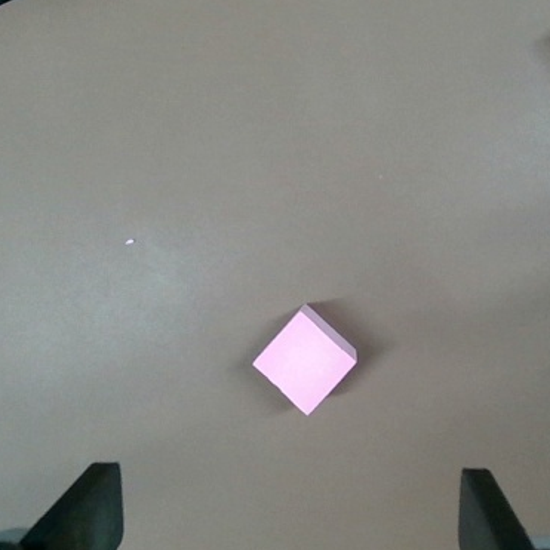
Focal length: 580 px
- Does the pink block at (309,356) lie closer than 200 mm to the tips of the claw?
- no
